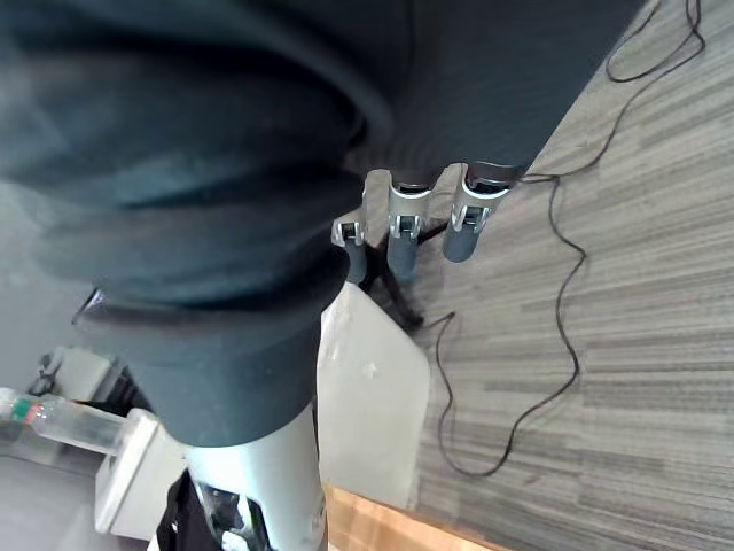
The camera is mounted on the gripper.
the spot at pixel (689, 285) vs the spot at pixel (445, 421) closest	spot at pixel (689, 285)
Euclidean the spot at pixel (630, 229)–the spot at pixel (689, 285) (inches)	6.7
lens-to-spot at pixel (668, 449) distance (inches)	21.2
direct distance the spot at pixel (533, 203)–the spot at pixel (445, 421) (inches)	24.9
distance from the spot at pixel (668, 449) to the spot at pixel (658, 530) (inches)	4.7
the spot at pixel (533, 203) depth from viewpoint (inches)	37.6
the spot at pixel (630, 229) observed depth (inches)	28.9
